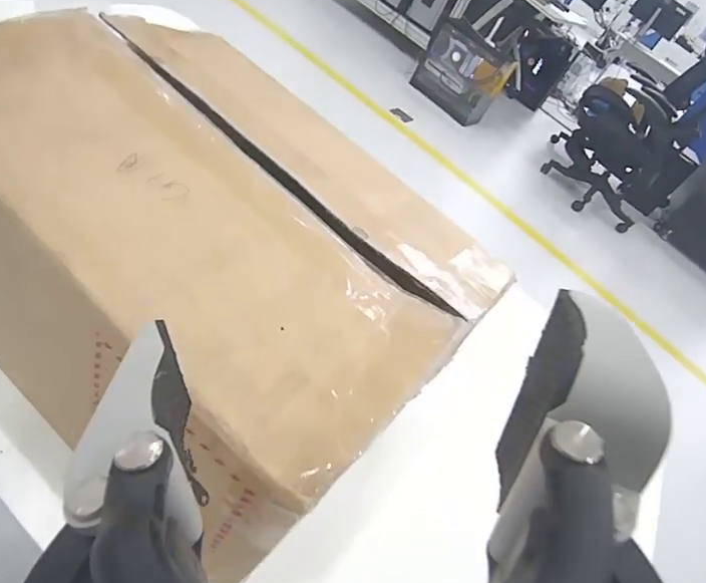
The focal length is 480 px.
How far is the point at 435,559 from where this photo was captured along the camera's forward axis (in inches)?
13.83

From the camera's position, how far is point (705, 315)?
2683 mm

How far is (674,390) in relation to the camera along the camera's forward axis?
197.0 cm

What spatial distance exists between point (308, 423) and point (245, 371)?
1.33 inches

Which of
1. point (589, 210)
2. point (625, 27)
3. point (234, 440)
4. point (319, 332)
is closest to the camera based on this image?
point (234, 440)

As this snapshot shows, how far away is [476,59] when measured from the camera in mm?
2916

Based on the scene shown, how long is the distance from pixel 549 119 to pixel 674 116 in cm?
120.0

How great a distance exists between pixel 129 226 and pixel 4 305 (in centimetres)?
10.1

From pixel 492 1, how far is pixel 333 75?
131.4cm

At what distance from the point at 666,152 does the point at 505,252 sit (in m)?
1.529

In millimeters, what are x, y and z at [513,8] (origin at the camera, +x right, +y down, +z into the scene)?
(968, -1732, 3018)

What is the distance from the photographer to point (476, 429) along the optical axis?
18.08 inches

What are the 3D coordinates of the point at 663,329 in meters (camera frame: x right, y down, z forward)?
(1.517, 0.197, 2.321)

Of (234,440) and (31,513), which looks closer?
(234,440)

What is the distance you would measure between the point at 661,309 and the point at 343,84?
204.4cm

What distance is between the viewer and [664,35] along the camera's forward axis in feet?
15.470

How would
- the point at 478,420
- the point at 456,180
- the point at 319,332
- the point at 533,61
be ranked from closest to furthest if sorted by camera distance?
the point at 319,332, the point at 478,420, the point at 456,180, the point at 533,61

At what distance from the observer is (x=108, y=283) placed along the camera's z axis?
0.203m

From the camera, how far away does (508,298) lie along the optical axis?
64.1 centimetres

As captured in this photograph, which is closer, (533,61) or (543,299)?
(543,299)

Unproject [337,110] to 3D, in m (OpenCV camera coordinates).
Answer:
(-0.100, -0.839, 2.339)

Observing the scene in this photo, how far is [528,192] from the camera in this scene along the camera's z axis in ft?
8.995

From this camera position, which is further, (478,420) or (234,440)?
(478,420)
